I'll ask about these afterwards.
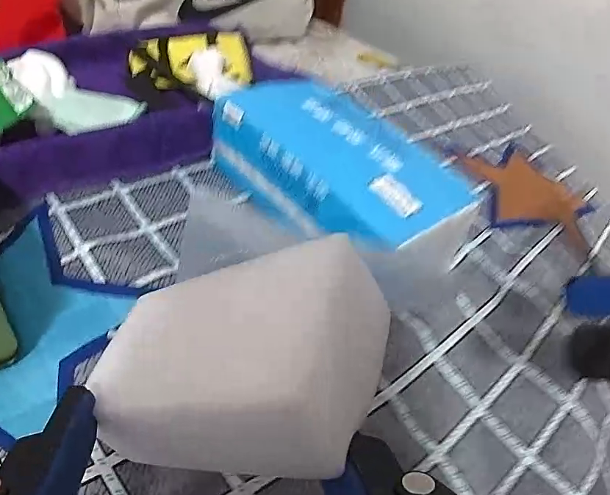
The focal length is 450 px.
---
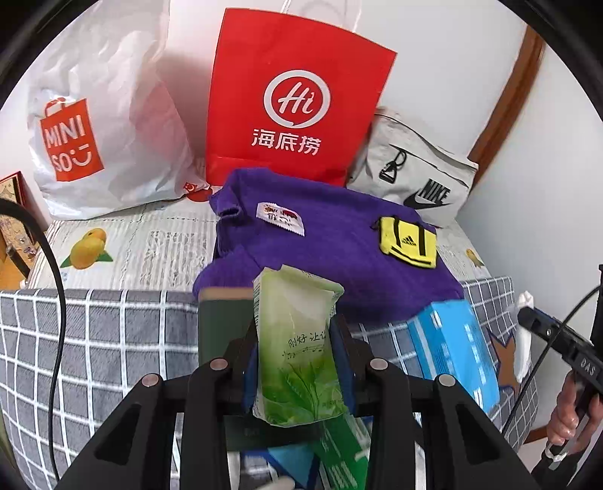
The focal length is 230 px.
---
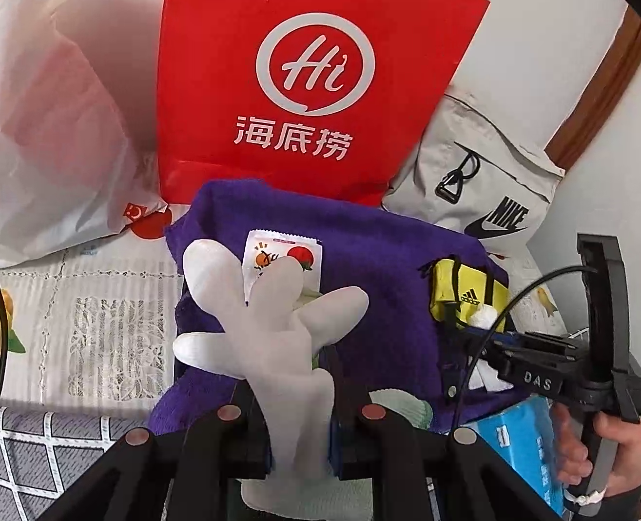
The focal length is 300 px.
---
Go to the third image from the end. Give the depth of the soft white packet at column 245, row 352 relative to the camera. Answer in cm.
Depth: 8.8 centimetres.
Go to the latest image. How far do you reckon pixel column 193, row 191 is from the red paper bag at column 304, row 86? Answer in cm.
About 14.1 centimetres, straight-line.
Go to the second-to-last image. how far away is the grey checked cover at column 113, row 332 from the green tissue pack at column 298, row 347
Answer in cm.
About 18.2 centimetres apart.
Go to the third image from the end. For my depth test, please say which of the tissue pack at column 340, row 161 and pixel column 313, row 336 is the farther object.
The tissue pack at column 340, row 161 is deeper.
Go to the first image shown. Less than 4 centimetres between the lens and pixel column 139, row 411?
no
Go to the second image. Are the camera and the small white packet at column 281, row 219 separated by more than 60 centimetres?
no
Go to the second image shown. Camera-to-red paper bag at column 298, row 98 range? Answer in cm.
I'd say 24.3 centimetres.
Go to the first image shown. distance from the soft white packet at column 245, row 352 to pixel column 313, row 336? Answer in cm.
That's roughly 1.4 centimetres.
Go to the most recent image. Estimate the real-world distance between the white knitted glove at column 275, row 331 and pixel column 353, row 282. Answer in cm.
Around 18.7 centimetres, point to point.
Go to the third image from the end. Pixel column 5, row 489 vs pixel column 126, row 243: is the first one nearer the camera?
yes
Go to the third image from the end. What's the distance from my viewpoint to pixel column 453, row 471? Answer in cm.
18.9 centimetres, roughly.
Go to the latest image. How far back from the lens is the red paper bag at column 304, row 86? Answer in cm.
Estimated at 19.4 centimetres.
